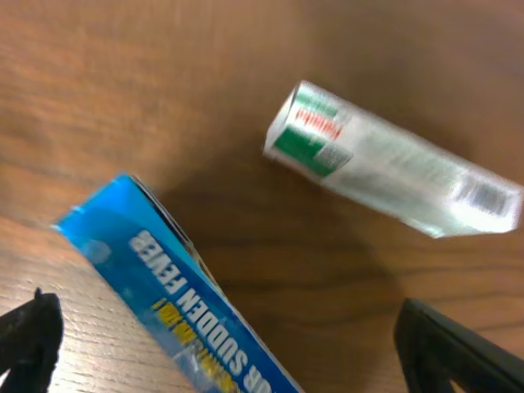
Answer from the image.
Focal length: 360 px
In the camera picture, the jaws need to travel toward the blue package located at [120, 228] by going up.
To line the gripper up with the blue package, it needs to move 3.0 cm to the left.
